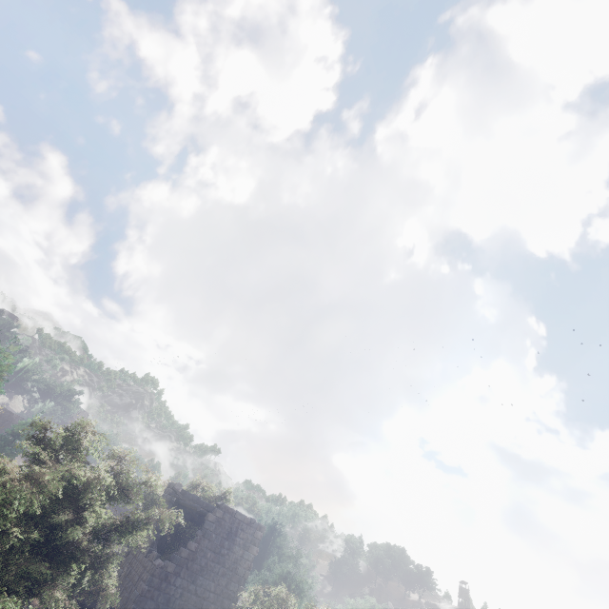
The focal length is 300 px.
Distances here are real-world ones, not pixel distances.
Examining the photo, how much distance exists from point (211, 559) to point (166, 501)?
17.8ft

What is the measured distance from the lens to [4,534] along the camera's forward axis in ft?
26.6

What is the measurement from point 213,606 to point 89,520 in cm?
1410

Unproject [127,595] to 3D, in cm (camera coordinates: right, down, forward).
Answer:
(-1017, 1666, 1745)

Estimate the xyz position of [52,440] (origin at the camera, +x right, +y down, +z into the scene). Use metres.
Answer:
(-9.06, 4.88, 10.96)

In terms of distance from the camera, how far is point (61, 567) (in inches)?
399

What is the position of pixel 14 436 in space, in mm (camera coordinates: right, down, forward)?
(-29900, 13600, 31422)

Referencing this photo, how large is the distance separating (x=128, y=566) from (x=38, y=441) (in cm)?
1428

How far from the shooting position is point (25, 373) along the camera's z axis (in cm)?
7025

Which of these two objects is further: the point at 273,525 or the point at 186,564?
the point at 273,525

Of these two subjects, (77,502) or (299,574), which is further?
(299,574)

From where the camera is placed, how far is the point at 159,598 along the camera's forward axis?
16859 mm

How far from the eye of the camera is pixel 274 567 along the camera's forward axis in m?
30.1

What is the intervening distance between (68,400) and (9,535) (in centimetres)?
8771

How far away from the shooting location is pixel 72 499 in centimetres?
1010

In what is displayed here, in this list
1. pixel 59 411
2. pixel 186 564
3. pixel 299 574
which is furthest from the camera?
pixel 59 411

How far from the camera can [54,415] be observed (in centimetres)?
6356

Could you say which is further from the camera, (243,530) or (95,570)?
(243,530)

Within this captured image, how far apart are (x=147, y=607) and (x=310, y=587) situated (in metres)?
17.8

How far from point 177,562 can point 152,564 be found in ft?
4.48

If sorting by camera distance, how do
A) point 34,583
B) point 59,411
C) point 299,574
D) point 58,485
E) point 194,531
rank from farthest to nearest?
1. point 59,411
2. point 299,574
3. point 194,531
4. point 34,583
5. point 58,485

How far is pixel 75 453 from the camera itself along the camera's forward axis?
12258 mm

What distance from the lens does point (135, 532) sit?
1219 centimetres
